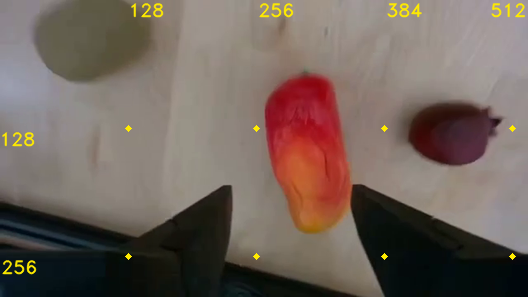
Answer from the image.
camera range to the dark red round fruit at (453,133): 7 inches
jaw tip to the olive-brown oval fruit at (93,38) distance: 6 inches
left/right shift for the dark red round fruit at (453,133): 4 inches right
